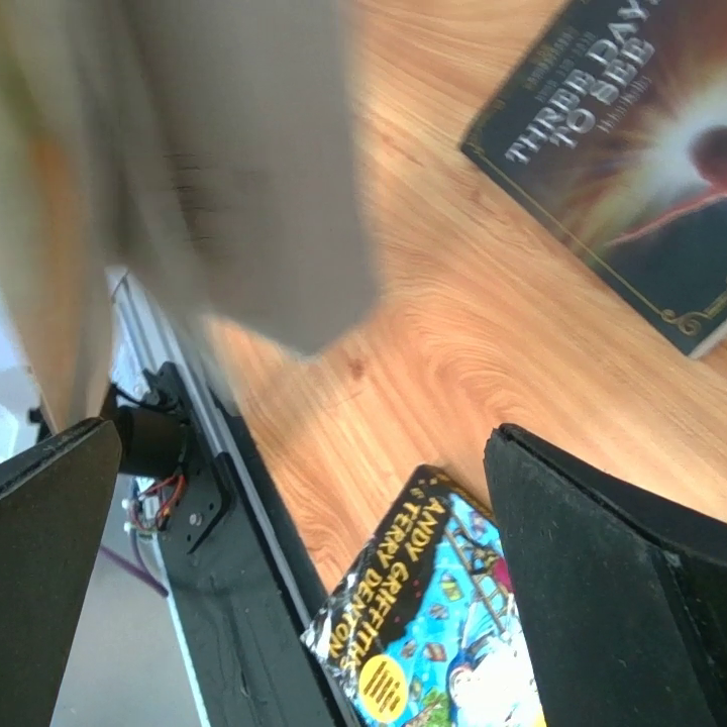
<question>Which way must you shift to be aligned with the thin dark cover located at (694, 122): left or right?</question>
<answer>Looks like right.</answer>
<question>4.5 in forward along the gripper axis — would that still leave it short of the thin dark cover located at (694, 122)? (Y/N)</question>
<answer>Y.</answer>
